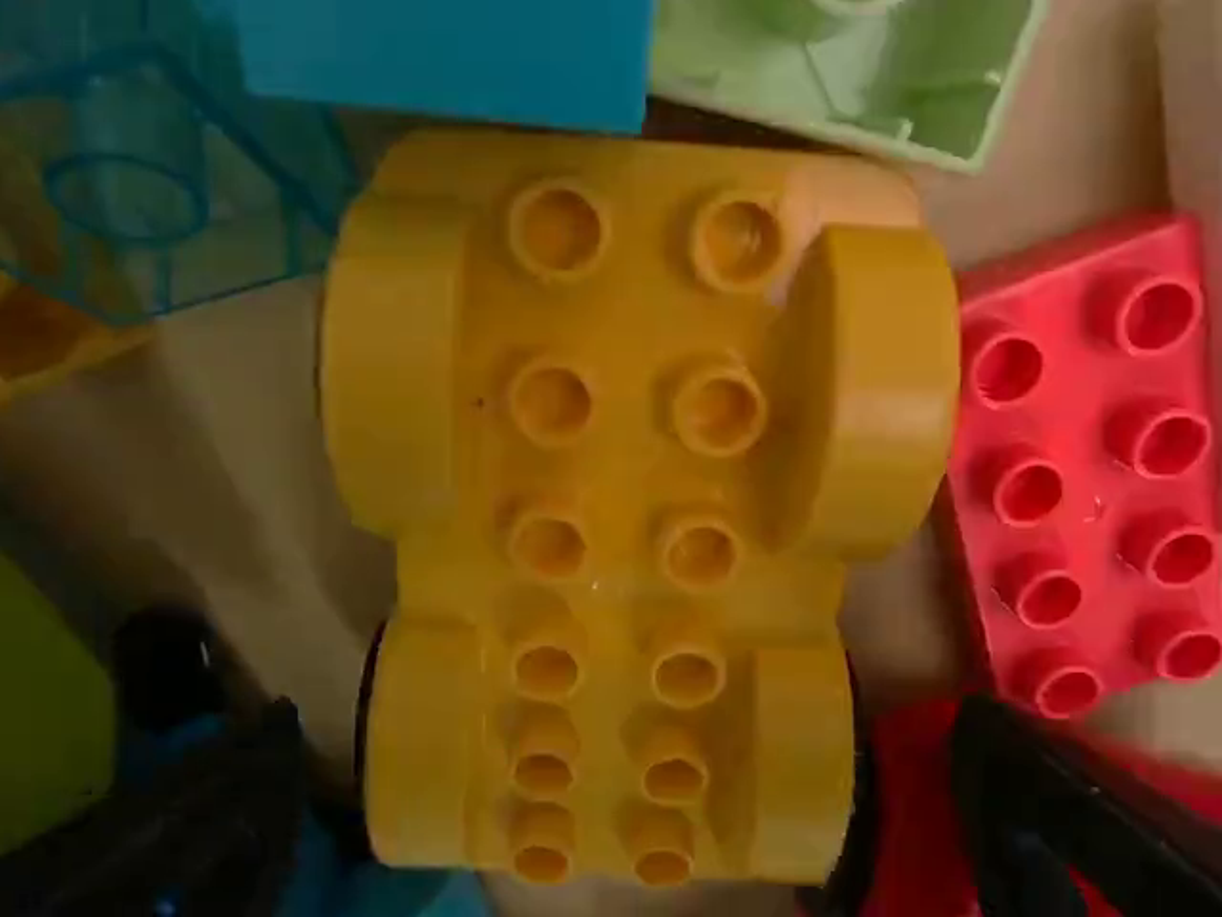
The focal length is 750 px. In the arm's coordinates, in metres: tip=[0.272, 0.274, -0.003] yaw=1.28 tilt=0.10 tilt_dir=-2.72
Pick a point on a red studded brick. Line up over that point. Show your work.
Red studded brick: pixel (1096, 470)
Going straight down, the gripper lands at: (631, 736)
Error right in the image ≈ 0.058 m
Error up in the image ≈ 0.032 m
Image right, in the arm's axes = (cos(yaw), sin(yaw)) = (cos(1.28), sin(1.28)) = (0.287, 0.958)
Image up, in the arm's axes = (-sin(yaw), cos(yaw)) = (-0.958, 0.287)
Move = error right * image right + error up * image up = 0.058 * (0.287, 0.958) + 0.032 * (-0.958, 0.287) = (-0.014, 0.065) m
Target = tip + move = (0.272, 0.274) + (-0.014, 0.065) = (0.258, 0.339) m
Length of the move = sqrt((-0.014)^2 + 0.065^2) = 0.066 m
Already lined up (within 0.02 m)? 0.066 >= 0.02, so no
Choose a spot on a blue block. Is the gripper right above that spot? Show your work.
Blue block: pixel (449, 58)
Going straight down, the gripper lands at: (631, 736)
Error right in the image ≈ -0.012 m
Error up in the image ≈ 0.076 m
Image right, in the arm's axes = (cos(yaw), sin(yaw)) = (cos(1.28), sin(1.28)) = (0.287, 0.958)
Image up, in the arm's axes = (-sin(yaw), cos(yaw)) = (-0.958, 0.287)
Move = error right * image right + error up * image up = -0.012 * (0.287, 0.958) + 0.076 * (-0.958, 0.287) = (-0.076, 0.010) m
Target = tip + move = (0.272, 0.274) + (-0.076, 0.010) = (0.196, 0.284) m
Length of the move = sqrt((-0.076)^2 + 0.010^2) = 0.077 m
Lined up (within 0.02 m)? 0.077 >= 0.02, so no
